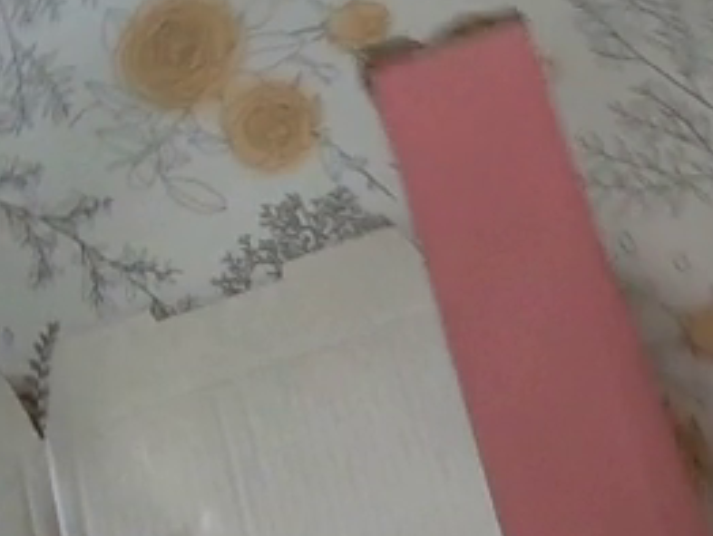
Prompt: Of point column 507, row 31 and point column 216, row 450, is the latter farther from the camera? (yes/no)
Response: yes

Prompt: the depth at point column 542, row 455? Use centimeters.
Response: 15.8cm

Prompt: How far is point column 69, row 300 from me, looking through this camera? Use centimeters.
Response: 32.8cm

Prompt: Point column 542, row 455 is how far from point column 69, row 300? Use centimeters.
Response: 20.5cm

